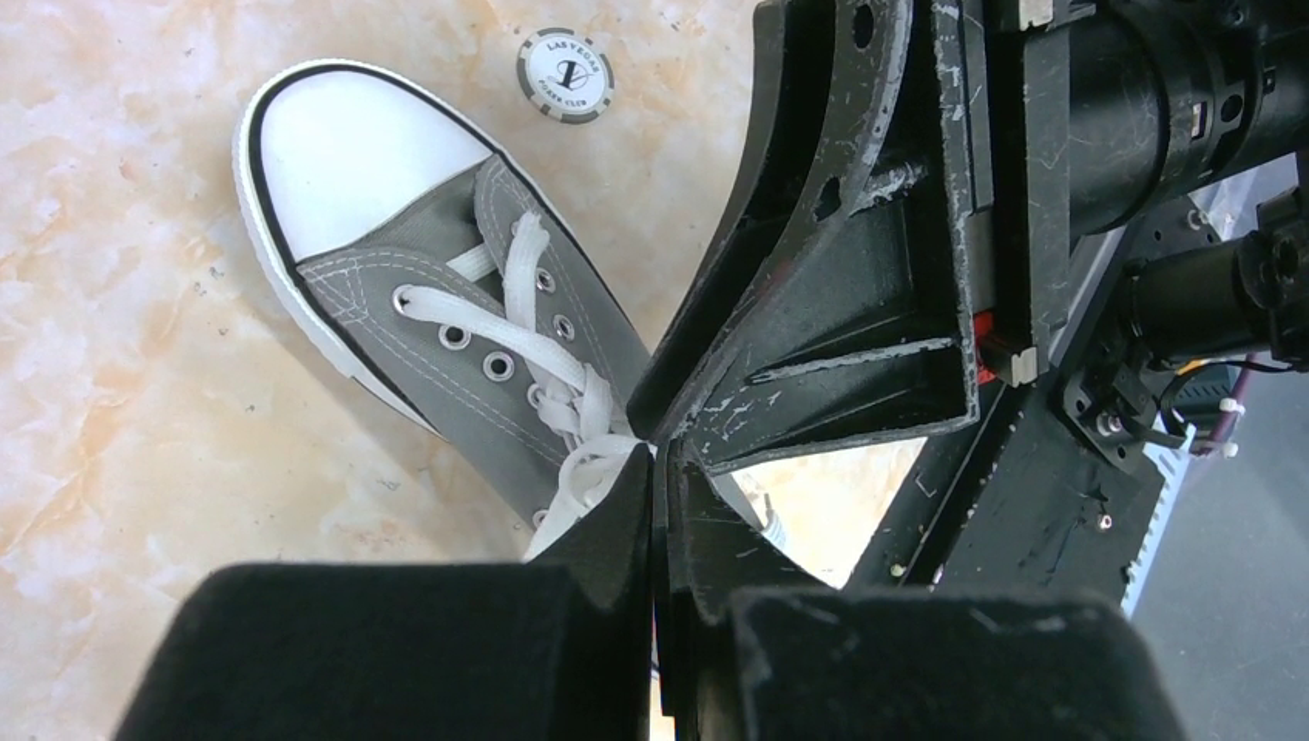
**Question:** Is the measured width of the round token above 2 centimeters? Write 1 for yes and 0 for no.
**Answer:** 1

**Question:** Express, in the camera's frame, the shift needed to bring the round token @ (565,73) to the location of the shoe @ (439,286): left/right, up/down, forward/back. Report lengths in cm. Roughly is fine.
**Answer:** Left by 3 centimeters, then down by 10 centimeters, then back by 7 centimeters.

